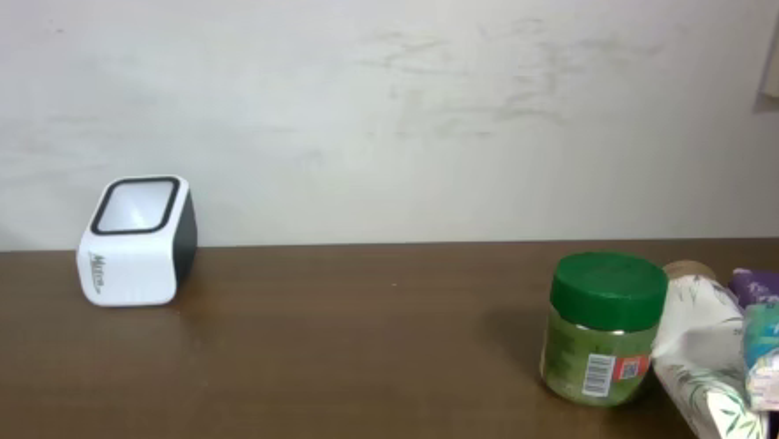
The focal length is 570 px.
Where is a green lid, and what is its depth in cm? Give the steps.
Location: (608, 284)
Edge pixels: (555, 280), (663, 302)
Span in pixels = √((663 - 555)² + (302 - 280)²) = 110 px
Physical span ≈ 6.1 cm
Distance from the camera = focal length × physical span / span in pixels = 570 × 6.1 / 110 = 31.6 cm
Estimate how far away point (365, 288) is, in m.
0.53
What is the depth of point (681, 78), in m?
0.52
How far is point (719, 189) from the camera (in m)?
0.56
